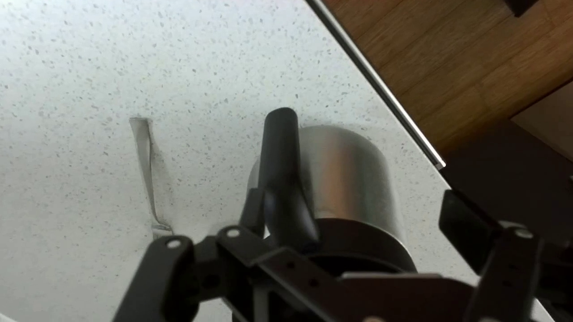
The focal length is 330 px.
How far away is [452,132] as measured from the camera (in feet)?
4.09

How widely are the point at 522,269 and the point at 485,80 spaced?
1283 millimetres

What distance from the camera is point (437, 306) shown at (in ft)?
0.27

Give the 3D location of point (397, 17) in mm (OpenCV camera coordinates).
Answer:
(360, -474, 1076)

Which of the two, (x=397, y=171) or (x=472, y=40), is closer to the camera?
(x=397, y=171)

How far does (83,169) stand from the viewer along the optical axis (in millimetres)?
372

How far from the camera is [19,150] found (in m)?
0.36

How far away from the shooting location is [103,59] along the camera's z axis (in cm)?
31.2

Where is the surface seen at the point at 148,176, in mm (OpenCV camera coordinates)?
(-155, 16, 364)

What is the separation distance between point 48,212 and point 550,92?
4.831ft

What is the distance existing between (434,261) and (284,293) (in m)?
0.39

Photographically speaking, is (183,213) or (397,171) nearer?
(397,171)

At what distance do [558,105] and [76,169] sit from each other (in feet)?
4.28

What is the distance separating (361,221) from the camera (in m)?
0.23

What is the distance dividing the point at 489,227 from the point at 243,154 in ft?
0.86

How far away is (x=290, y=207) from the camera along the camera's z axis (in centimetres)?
19.3

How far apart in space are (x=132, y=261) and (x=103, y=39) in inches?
11.19

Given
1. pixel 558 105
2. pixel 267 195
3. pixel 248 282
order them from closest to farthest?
pixel 248 282, pixel 267 195, pixel 558 105

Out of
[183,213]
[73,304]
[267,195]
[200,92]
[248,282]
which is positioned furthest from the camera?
[73,304]

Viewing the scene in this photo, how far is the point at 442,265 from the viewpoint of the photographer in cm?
42.1

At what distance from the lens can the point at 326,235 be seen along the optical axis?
0.676 feet

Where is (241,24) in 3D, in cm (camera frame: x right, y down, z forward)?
(-4.1, -12.2, 29.1)

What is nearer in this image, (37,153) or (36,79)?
(36,79)
